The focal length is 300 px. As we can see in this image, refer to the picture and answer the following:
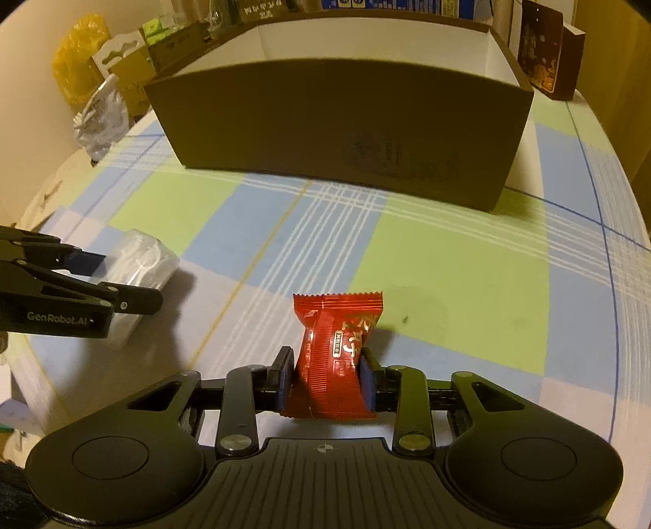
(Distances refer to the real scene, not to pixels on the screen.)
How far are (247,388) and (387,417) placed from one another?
0.345 feet

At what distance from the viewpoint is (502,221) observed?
22.1cm

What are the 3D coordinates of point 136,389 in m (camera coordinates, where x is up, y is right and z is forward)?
(-0.080, -0.136, 0.177)

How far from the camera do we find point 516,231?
0.213 metres

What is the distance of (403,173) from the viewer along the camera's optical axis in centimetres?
23.0

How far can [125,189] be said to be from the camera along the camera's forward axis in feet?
1.045

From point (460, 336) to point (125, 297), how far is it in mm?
210

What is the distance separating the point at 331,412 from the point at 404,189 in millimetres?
194

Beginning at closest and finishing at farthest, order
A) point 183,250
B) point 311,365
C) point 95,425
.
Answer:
point 95,425
point 311,365
point 183,250

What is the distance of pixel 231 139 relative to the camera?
0.843 ft

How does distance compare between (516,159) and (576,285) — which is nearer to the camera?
(576,285)

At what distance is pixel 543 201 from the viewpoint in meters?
0.226

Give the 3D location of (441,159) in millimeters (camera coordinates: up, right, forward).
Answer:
(90, 88, 204)

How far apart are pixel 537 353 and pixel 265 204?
0.809 ft

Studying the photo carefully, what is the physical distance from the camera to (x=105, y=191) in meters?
0.327

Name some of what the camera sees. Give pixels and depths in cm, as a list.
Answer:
- plaid tablecloth (448, 261): 20.8 cm
- red candy packet (336, 354): 12.3 cm

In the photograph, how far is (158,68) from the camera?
82.8cm

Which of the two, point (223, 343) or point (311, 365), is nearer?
point (311, 365)
